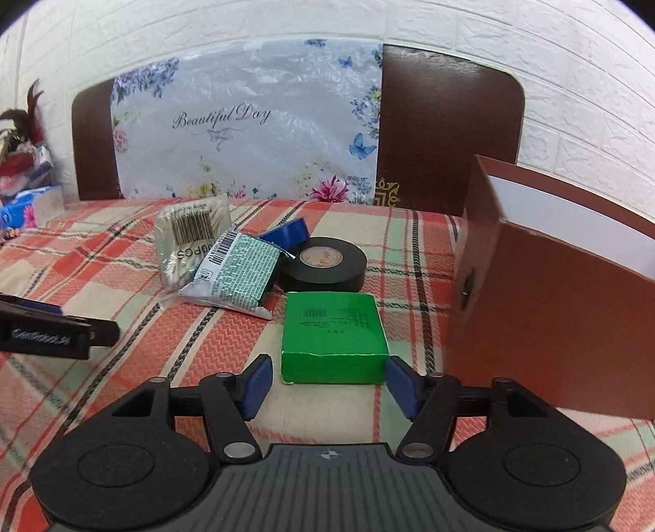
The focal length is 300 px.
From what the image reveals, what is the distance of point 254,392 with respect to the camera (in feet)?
0.34

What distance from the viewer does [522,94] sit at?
0.997 ft

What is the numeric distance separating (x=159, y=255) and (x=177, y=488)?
0.22m

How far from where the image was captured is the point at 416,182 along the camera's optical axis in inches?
15.86

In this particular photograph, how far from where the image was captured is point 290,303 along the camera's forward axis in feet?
0.64

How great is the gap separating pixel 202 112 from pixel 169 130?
0.07m

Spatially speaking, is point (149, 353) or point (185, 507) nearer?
point (185, 507)

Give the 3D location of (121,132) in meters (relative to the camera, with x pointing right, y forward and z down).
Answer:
(-0.384, 0.401, -0.285)

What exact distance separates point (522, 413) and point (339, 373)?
0.344 ft

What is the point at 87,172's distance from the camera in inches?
17.96

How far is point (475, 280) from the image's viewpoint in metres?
0.14

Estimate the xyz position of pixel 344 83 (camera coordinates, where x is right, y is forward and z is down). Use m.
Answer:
(0.016, 0.344, -0.277)

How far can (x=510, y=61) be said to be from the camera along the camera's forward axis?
293 millimetres

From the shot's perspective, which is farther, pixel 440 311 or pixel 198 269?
pixel 440 311

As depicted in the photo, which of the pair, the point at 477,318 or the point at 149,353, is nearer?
the point at 477,318

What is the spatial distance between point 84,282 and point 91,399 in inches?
6.35

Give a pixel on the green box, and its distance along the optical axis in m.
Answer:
(334, 342), 0.167 m

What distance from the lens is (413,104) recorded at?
13.64 inches
